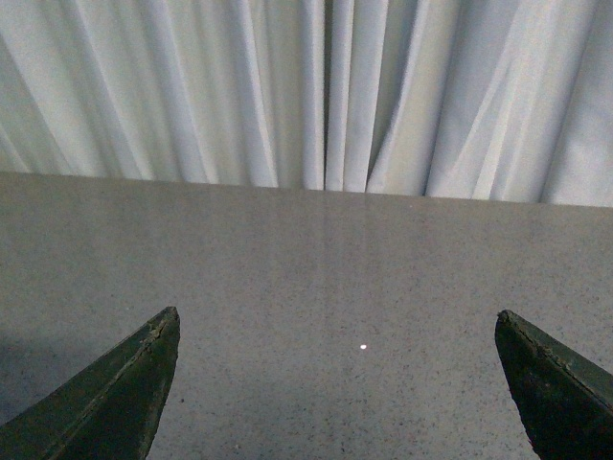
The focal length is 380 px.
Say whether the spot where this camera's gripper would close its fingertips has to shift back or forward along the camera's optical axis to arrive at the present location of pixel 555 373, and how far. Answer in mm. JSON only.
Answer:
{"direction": "back", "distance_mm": 23}

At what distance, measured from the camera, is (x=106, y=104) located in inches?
26.30

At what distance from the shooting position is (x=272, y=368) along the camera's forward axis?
1.214ft

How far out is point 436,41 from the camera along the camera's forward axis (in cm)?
52.0

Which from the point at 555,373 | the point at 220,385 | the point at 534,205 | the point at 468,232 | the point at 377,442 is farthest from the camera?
the point at 534,205

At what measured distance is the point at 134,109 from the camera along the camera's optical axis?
2.266 ft

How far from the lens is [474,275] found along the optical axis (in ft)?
1.56

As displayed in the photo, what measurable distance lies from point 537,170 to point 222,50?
53.9 cm

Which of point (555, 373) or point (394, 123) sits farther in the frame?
point (394, 123)

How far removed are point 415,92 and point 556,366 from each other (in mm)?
550

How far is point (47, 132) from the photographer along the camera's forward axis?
73.5 centimetres

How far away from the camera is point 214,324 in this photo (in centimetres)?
42.2

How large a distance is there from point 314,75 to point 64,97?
1.578 ft

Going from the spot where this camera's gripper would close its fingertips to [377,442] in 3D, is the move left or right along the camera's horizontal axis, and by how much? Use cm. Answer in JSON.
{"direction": "right", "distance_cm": 4.9}

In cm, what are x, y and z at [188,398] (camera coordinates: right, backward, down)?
(-10.8, -34.6, 14.9)

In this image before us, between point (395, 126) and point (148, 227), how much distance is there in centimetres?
41.6

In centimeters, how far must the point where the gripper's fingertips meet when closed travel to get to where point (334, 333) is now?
31.6

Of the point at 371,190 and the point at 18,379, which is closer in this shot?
the point at 18,379

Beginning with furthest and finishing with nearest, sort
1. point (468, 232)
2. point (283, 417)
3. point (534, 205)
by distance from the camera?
1. point (534, 205)
2. point (468, 232)
3. point (283, 417)

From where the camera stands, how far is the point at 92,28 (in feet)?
1.97

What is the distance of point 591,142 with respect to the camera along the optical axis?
0.54 m

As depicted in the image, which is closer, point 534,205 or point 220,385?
point 220,385

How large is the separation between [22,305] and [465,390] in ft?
1.64

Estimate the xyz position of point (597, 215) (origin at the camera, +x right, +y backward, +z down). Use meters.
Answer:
(0.450, -0.585, -0.030)

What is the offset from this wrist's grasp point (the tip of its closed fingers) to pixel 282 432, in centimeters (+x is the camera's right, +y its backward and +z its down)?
(-2.8, -21.5, 14.2)

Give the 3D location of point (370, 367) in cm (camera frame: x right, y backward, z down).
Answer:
(6.1, -36.6, 12.8)

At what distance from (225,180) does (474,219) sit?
1.486ft
